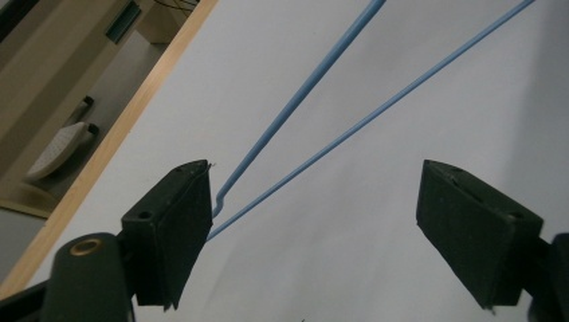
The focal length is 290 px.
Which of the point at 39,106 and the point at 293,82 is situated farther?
the point at 39,106

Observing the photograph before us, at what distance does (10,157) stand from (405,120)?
1.38m

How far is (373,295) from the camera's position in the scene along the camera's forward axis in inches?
7.62

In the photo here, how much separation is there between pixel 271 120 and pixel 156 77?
28.9cm

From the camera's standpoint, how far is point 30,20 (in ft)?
3.38

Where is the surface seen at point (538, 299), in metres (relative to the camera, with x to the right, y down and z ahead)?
(0.056, 0.030, 0.063)

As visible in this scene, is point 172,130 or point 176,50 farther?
point 176,50

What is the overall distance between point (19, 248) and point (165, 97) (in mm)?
1164

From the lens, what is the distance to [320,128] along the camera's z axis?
27.5cm

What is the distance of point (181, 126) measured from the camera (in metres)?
0.37

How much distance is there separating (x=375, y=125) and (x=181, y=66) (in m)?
0.32

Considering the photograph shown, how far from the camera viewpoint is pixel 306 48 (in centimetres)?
33.3

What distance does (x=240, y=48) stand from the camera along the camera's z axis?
1.277 ft

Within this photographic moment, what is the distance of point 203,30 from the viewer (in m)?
0.46

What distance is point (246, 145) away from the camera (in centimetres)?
30.5

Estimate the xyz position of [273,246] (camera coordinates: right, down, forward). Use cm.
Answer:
(-1.0, 7.0, 24.1)

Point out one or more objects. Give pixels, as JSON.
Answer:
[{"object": "blue wire hanger", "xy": [305, 87]}]
